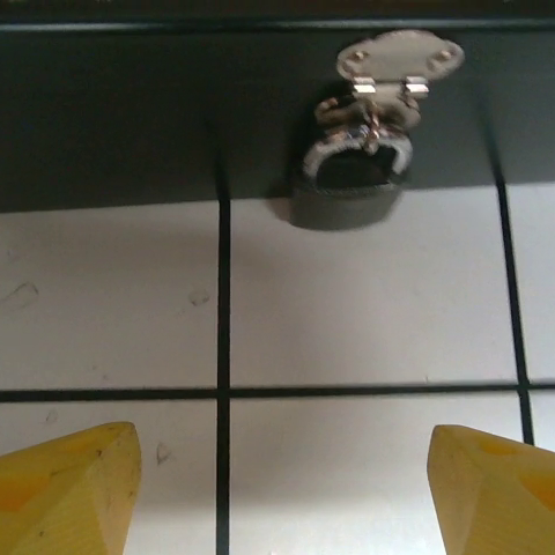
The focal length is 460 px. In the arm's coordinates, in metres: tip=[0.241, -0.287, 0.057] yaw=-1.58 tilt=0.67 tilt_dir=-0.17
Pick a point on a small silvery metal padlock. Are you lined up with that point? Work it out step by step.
Small silvery metal padlock: at (355, 174)
Going straight down, the gripper lands at: (262, 421)
Offset right in the image ≈ 0.021 m
Offset up in the image ≈ 0.067 m
Image right, in the arm's axes = (cos(yaw), sin(yaw)) = (cos(-1.58), sin(-1.58)) = (-0.009, -1.000)
Image up, in the arm's axes = (-sin(yaw), cos(yaw)) = (1.000, -0.009)
Move = offset right * image right + offset up * image up = 0.021 * (-0.009, -1.000) + 0.067 * (1.000, -0.009) = (0.067, -0.022) m
New position = tip + move = (0.241, -0.287) + (0.067, -0.022) = (0.308, -0.309) m
Length of the move = sqrt(0.067^2 + (-0.022)^2) = 0.071 m
Lined up (within 0.02 m)? 0.071 >= 0.02, so no
